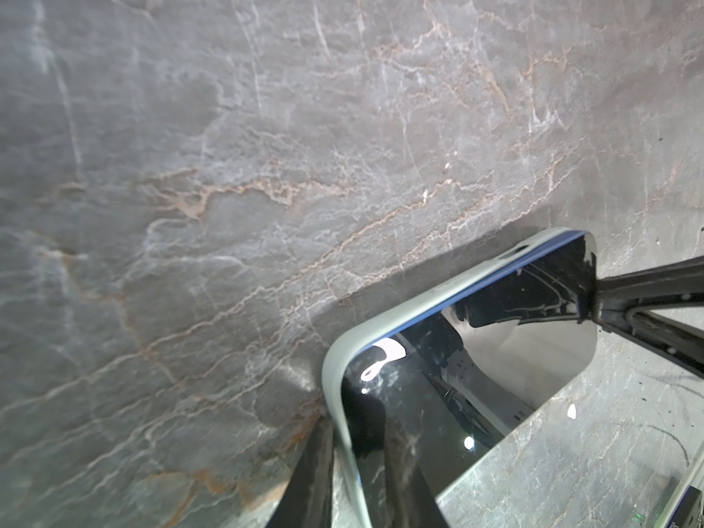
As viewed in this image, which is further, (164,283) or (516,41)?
(516,41)

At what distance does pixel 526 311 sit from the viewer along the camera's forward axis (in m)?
0.13

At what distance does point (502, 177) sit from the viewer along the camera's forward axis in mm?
132

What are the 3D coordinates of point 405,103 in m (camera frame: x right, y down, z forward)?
(0.019, -0.052, 0.102)

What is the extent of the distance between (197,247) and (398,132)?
0.07m

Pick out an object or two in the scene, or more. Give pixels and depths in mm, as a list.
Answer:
- pale phone case (337, 379): 88 mm

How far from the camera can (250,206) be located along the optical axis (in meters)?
0.08

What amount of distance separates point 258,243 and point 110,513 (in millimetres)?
70

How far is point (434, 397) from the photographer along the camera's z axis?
10.6 cm

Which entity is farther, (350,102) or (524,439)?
(524,439)

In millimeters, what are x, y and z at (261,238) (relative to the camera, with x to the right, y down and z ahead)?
(-25, -7, 83)

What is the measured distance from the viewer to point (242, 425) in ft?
0.28

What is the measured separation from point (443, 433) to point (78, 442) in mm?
106

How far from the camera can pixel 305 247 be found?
8.9cm

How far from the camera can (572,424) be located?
0.628 feet

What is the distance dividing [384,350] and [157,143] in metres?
0.08

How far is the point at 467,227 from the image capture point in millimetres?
124

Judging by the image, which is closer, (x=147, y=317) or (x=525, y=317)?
(x=147, y=317)
